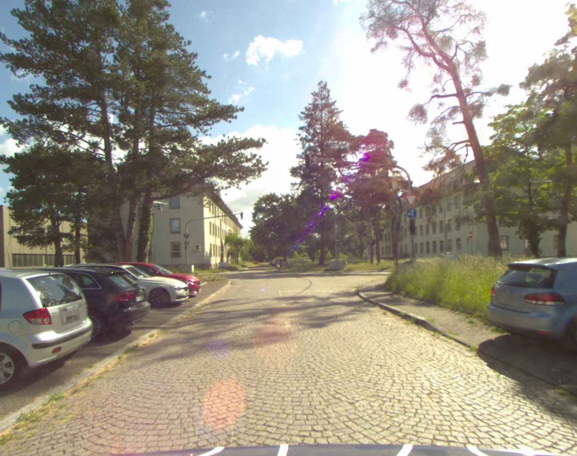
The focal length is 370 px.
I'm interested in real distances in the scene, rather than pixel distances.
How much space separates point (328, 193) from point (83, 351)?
4614 centimetres

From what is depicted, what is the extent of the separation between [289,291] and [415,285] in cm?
607

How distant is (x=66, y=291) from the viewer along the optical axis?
549 centimetres

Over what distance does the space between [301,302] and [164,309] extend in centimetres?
483

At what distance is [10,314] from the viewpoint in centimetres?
438

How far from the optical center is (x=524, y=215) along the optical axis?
26.9m

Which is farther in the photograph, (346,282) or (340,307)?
(346,282)

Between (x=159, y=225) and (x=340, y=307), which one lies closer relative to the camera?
(x=340, y=307)

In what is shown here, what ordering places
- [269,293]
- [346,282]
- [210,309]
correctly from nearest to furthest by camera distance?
[210,309]
[269,293]
[346,282]

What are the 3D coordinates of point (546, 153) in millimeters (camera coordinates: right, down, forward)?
(18127, -5095, 26546)

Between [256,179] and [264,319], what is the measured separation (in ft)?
67.6

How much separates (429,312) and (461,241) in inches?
2183

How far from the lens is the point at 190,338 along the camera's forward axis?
789cm

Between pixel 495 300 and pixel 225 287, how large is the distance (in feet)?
53.8

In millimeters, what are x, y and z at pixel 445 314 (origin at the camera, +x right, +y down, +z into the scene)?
(4064, 2270, 9366)

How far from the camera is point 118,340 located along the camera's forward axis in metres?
7.62

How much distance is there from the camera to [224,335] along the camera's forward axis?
7960 mm

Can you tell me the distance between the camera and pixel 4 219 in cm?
5222

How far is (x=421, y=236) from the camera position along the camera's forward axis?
7522 cm

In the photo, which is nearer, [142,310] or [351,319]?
[142,310]

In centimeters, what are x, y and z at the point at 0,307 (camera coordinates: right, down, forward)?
(-355, 99, 440)

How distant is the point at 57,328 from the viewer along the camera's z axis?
4832 millimetres

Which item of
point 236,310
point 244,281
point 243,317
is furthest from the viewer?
point 244,281
